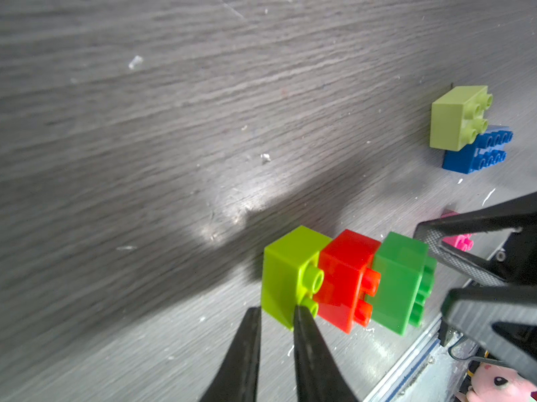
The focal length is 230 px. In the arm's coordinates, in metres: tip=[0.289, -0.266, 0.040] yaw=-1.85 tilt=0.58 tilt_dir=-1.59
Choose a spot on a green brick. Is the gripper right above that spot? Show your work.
Green brick: at (398, 278)
Where the gripper would land: (271, 317)
Offset right in the image ≈ 0.049 m
Offset up in the image ≈ 0.015 m
Image right, in the arm's axes = (cos(yaw), sin(yaw)) = (cos(-1.85), sin(-1.85)) = (-0.276, -0.961)
Image up, in the arm's axes = (-sin(yaw), cos(yaw)) = (0.961, -0.276)
Move = offset right × image right + offset up × image up = 0.049 × (-0.276, -0.961) + 0.015 × (0.961, -0.276) = (0.001, -0.051) m
Goal = tip + move = (0.289, -0.266) + (0.001, -0.051) = (0.290, -0.317) m
Distance to move = √(0.001² + (-0.051)²) = 0.051 m
Lined up (within 0.02 m)? 0.051 ≥ 0.02, so no
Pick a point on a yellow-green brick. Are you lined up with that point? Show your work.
Yellow-green brick: at (288, 268)
Where the gripper would land: (271, 317)
Offset right in the image ≈ 0.006 m
Offset up in the image ≈ 0.023 m
Image right, in the arm's axes = (cos(yaw), sin(yaw)) = (cos(-1.85), sin(-1.85)) = (-0.276, -0.961)
Image up, in the arm's axes = (-sin(yaw), cos(yaw)) = (0.961, -0.276)
Move = offset right × image right + offset up × image up = 0.006 × (-0.276, -0.961) + 0.023 × (0.961, -0.276) = (0.020, -0.012) m
Goal = tip + move = (0.289, -0.266) + (0.020, -0.012) = (0.309, -0.278) m
Distance to move = √(0.020² + (-0.012)²) = 0.023 m
Lined up (within 0.02 m)? 0.023 ≥ 0.02, so no
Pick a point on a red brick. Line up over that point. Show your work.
Red brick: at (346, 275)
Where the gripper would land: (271, 317)
Offset right in the image ≈ 0.028 m
Offset up in the image ≈ 0.018 m
Image right, in the arm's axes = (cos(yaw), sin(yaw)) = (cos(-1.85), sin(-1.85)) = (-0.276, -0.961)
Image up, in the arm's axes = (-sin(yaw), cos(yaw)) = (0.961, -0.276)
Move = offset right × image right + offset up × image up = 0.028 × (-0.276, -0.961) + 0.018 × (0.961, -0.276) = (0.010, -0.032) m
Goal = tip + move = (0.289, -0.266) + (0.010, -0.032) = (0.299, -0.298) m
Distance to move = √(0.010² + (-0.032)²) = 0.034 m
Already lined up (within 0.02 m)? 0.034 ≥ 0.02, so no
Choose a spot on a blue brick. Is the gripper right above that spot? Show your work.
Blue brick: at (468, 156)
Where the gripper would land: (271, 317)
Offset right in the image ≈ 0.178 m
Offset up in the image ≈ 0.048 m
Image right, in the arm's axes = (cos(yaw), sin(yaw)) = (cos(-1.85), sin(-1.85)) = (-0.276, -0.961)
Image up, in the arm's axes = (-sin(yaw), cos(yaw)) = (0.961, -0.276)
Move = offset right × image right + offset up × image up = 0.178 × (-0.276, -0.961) + 0.048 × (0.961, -0.276) = (-0.003, -0.184) m
Goal = tip + move = (0.289, -0.266) + (-0.003, -0.184) = (0.286, -0.450) m
Distance to move = √((-0.003)² + (-0.184)²) = 0.184 m
Lined up (within 0.02 m)? 0.184 ≥ 0.02, so no
